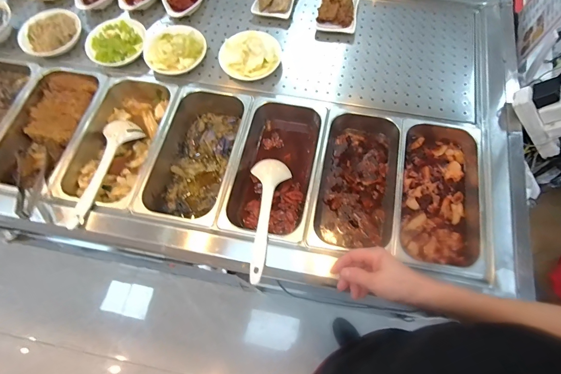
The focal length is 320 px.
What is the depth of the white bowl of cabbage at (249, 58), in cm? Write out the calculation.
Opposite edges: (218, 55), (280, 55)
True size across the view: about 14.8 cm
Size in pixels = 280 - 218 = 62 px
Depth = focal length * true size / size in pixels = 320 * 14.8 / 62 = 76.4 cm
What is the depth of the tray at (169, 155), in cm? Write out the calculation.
Opposite edges: (208, 91), (171, 220)
True size across the view: about 30.5 cm
Size in pixels = sqrt((208 - 171)^2 + (220 - 91)^2) = 134 px
Depth = focal length * true size / size in pixels = 320 * 30.5 / 134 = 72.8 cm
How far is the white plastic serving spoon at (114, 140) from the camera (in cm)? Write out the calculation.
Opposite edges: (137, 125), (66, 227)
True size across the view: about 26.2 cm
Size in pixels = sqrt((137 - 66)^2 + (227 - 125)^2) = 124 px
Depth = focal length * true size / size in pixels = 320 * 26.2 / 124 = 67.6 cm
